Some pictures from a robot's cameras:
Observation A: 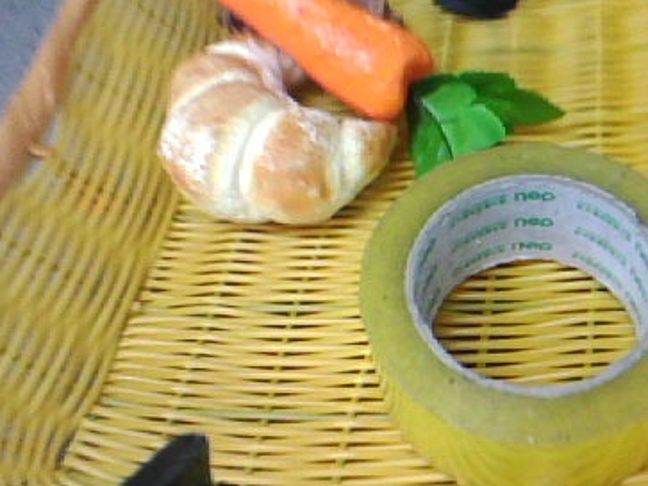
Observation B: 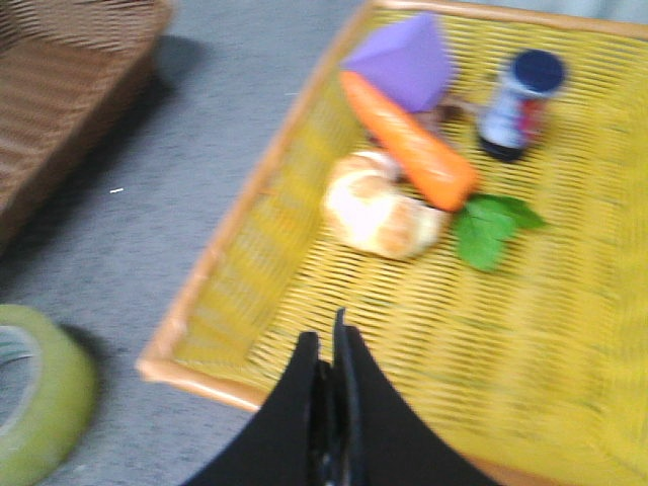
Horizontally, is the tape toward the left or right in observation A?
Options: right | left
right
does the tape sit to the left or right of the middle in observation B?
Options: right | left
left
